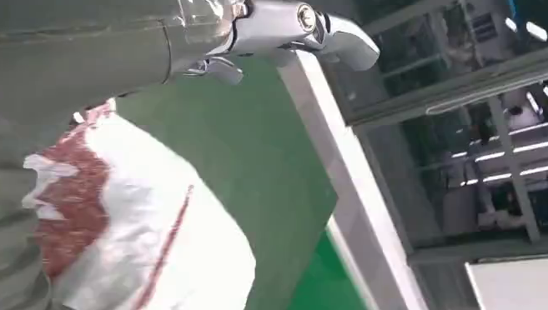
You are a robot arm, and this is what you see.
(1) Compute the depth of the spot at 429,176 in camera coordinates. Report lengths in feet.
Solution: It's 8.9 feet away.
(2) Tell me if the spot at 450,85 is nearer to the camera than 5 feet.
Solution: No.
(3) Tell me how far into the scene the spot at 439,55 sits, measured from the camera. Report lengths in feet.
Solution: The depth is 7.6 feet.
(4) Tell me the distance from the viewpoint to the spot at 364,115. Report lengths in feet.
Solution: Somewhere near 8.8 feet.
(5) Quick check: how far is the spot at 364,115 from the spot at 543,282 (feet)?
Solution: 5.5 feet or so.
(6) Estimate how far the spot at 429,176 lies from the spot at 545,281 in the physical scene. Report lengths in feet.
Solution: The distance is about 3.3 feet.
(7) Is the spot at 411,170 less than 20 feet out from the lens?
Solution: Yes.
